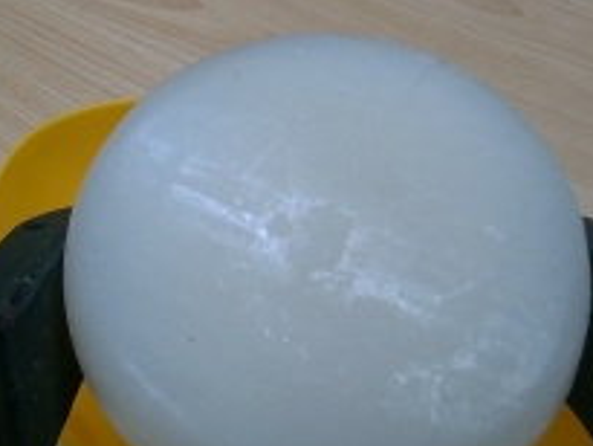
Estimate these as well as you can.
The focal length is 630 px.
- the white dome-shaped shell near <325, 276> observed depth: 6.8 cm
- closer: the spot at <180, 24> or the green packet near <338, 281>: not in frame
